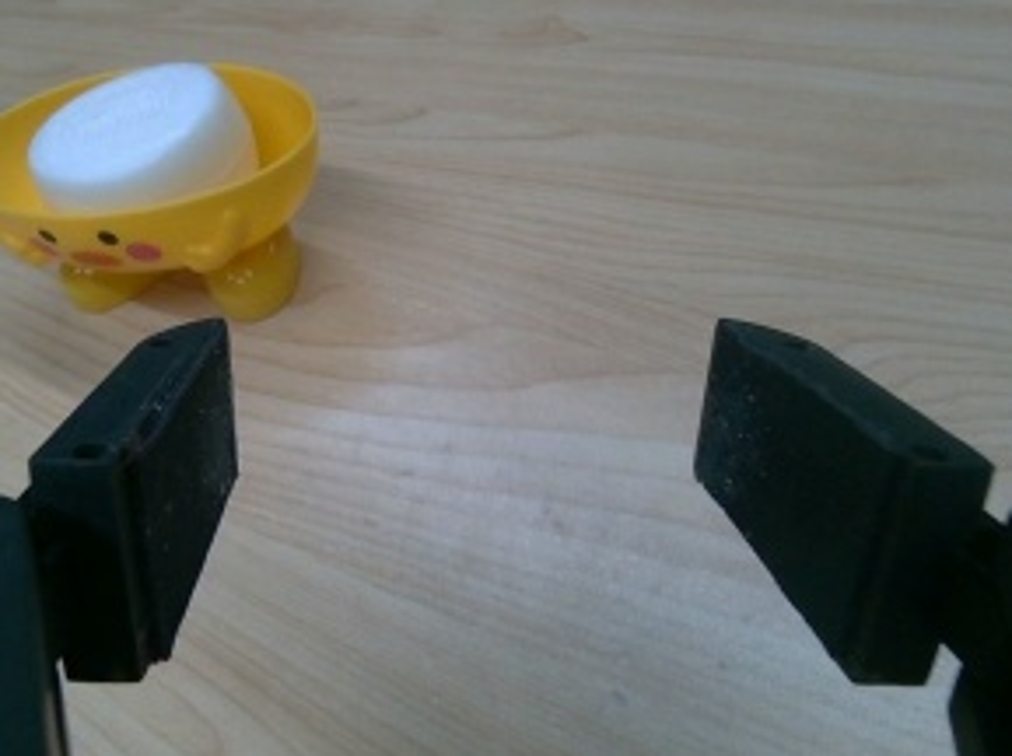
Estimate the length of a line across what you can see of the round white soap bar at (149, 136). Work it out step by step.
Real size ≈ 6.0 cm
Endpoints: (36, 175), (235, 108)
Size in the image = √((235 − 36)² + (175 − 108)²) = 210 px
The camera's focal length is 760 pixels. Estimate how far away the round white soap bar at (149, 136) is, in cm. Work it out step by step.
Depth = focal length × real size ÷ size in the image = 760 × 6.0 ÷ 210 = 21.7 cm
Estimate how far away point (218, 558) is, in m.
0.198
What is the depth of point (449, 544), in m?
0.188
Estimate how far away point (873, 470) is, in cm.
7.1
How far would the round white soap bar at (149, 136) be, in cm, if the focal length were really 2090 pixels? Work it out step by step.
Depth = focal length × real size ÷ size in the image = 2090 × 6.0 ÷ 210 = 59.7 cm
